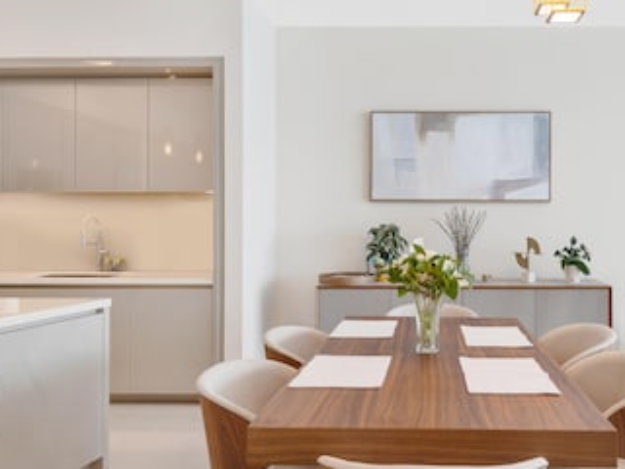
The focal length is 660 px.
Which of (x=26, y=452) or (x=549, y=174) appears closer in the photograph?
(x=26, y=452)

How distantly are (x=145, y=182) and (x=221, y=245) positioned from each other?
806mm

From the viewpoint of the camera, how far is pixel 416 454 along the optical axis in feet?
5.14

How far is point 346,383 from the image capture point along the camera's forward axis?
6.70ft

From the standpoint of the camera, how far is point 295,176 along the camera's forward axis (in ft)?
17.5

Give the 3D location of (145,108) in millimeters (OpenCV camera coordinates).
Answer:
(-1142, -892, 4867)

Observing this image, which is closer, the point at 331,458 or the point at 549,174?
the point at 331,458

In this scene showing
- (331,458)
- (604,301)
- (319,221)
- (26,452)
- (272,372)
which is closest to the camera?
(331,458)

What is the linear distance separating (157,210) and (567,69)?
339 centimetres

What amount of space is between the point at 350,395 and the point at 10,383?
67.9 inches

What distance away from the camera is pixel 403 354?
2472mm

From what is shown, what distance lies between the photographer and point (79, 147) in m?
4.95

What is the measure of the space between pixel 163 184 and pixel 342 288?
4.79ft

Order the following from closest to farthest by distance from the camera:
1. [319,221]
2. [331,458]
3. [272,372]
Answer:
[331,458], [272,372], [319,221]

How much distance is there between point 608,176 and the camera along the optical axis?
4.89 metres

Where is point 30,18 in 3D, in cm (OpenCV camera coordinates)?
(-183, -144, 470)

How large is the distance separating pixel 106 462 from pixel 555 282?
10.1ft

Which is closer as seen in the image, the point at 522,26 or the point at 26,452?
the point at 26,452

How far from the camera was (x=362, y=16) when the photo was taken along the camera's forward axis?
4.95m

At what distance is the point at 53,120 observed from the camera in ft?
16.3

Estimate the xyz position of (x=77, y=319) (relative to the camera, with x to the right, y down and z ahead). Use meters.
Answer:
(-1.09, 0.40, 3.38)

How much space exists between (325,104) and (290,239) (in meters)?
1.11

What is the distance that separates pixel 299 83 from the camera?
531cm
